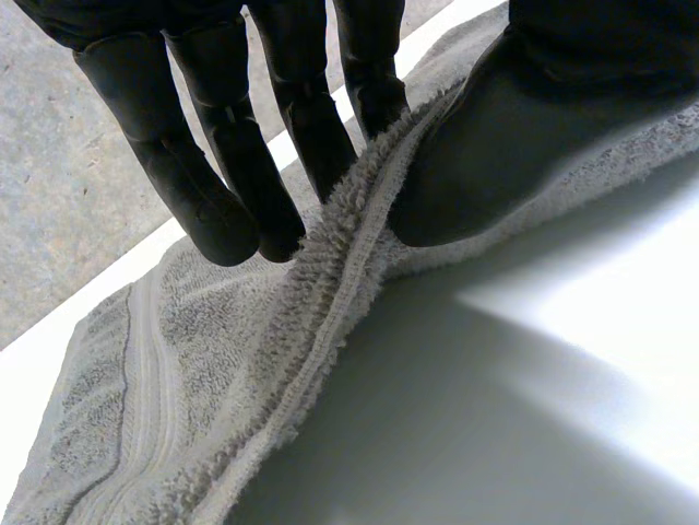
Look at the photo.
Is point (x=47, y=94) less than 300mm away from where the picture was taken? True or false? false
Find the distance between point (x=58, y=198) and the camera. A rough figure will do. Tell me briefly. The camera is 578mm from point (x=58, y=198).
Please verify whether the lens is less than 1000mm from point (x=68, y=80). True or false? true
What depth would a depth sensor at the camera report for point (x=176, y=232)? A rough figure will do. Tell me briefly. Its depth is about 592mm.
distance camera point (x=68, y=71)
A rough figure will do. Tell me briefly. Point (x=68, y=71) sits about 555mm away.
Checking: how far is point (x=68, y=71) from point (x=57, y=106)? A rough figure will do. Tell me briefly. 48mm
